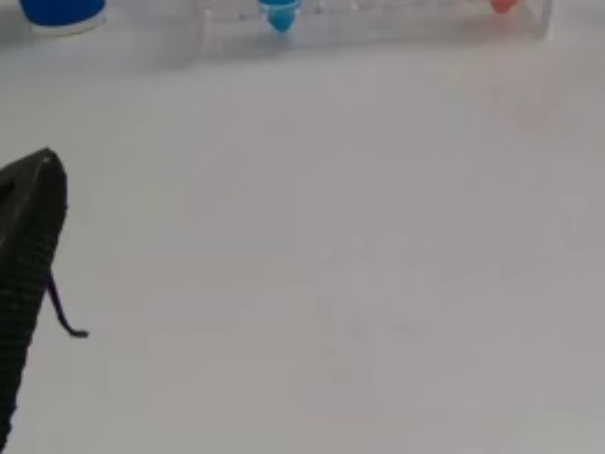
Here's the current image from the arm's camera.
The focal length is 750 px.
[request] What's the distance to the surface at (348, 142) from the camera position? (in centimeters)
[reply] Maybe 41.1 cm.
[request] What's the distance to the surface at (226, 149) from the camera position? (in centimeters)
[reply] Maybe 41.2 cm.
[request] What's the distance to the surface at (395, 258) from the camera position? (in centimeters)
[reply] Maybe 34.3 cm.
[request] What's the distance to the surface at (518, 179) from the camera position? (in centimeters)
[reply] Maybe 37.9 cm.
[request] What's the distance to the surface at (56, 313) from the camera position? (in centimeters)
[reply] Maybe 32.8 cm.
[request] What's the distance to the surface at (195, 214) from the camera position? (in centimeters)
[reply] Maybe 37.4 cm.
